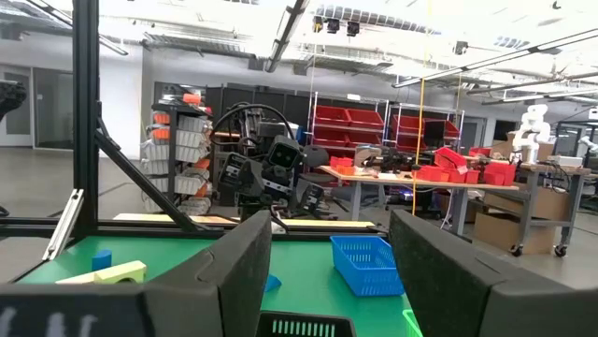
Find the distance between the surface at (122, 64) and the surface at (40, 105).
approximately 1.14 m
distance from camera to the surface at (122, 64)?
approximately 4.17 m
Relative to the camera, is the surface at (121, 111) farther off than the surface at (241, 298)?
yes
Estimate depth: the surface at (40, 105).
approximately 3.89 m
If you measured from the camera, would the surface at (595, 162) or the surface at (544, 151) be closer?
the surface at (544, 151)
